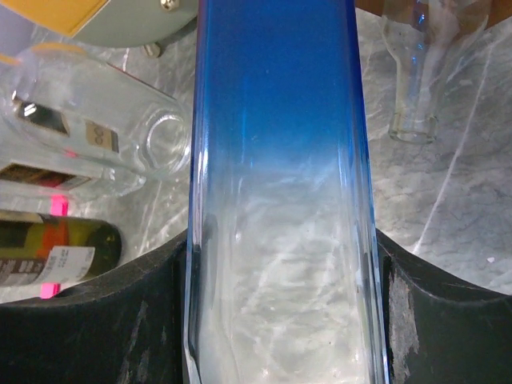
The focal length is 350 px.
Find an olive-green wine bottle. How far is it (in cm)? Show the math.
Position in the image: (22, 248)
Edge pixels: (40, 214), (40, 282)
Size in pixels = 282 - 214 = 68 px
True size ≈ 6.7 cm
Distance = focal length * true size / size in pixels = 350 * 6.7 / 68 = 34.5 cm
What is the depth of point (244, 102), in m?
0.117
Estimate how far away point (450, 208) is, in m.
0.260
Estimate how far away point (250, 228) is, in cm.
10.7
